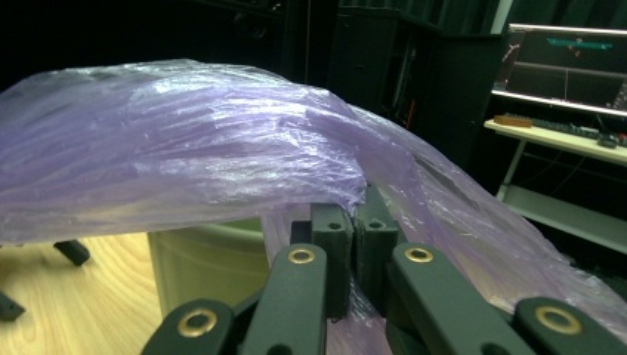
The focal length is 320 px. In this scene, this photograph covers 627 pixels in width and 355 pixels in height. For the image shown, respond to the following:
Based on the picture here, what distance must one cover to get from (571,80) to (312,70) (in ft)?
3.977

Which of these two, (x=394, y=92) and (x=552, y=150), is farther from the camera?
(x=394, y=92)

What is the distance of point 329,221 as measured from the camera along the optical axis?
8.3 centimetres

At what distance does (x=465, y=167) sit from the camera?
1625mm

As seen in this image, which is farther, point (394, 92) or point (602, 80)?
point (394, 92)

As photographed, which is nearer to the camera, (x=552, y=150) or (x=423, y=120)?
(x=552, y=150)

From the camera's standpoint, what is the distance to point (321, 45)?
1.597m

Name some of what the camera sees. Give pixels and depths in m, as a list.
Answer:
- keyboard (562,129): 1.452 m
- lit monitor (565,67): 1.478 m

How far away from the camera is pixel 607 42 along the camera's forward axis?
1.389 metres

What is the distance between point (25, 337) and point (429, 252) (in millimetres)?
398

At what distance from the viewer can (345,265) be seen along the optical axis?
7.9 cm

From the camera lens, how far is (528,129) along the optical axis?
1390 millimetres

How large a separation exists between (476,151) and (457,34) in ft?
2.202

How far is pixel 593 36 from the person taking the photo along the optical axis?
1408mm

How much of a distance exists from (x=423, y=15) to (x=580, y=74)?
2.879 feet

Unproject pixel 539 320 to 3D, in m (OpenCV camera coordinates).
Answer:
(0.037, 0.024, 0.053)

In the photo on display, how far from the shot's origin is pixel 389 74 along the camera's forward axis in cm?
196.9

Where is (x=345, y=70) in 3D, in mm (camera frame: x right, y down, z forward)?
(167, -551, 1651)
